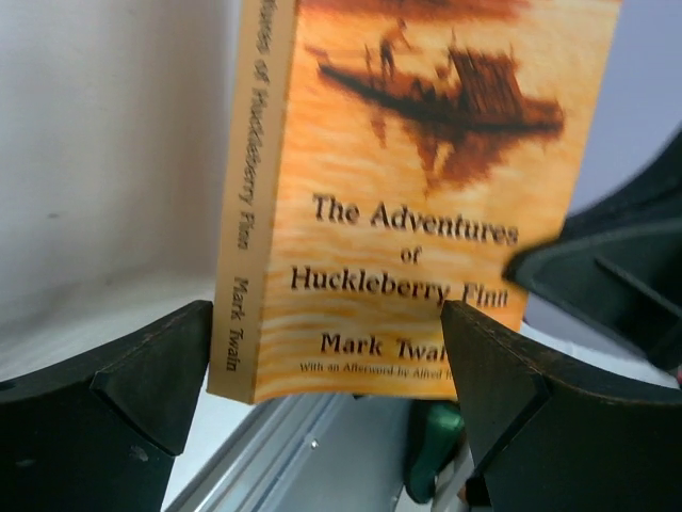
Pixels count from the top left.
> How far away from the viewer does the orange paperback near (394, 245) sit? A rough figure will do. Tell me briefly. Not visible? Then just say 'not visible'.
Somewhere near 14 centimeters.
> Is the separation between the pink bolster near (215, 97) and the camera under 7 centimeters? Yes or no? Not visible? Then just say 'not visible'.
not visible
> Find the distance between point (17, 381) and the camera. A rough figure will do. Tell me briefly.
Depth: 8 centimeters.
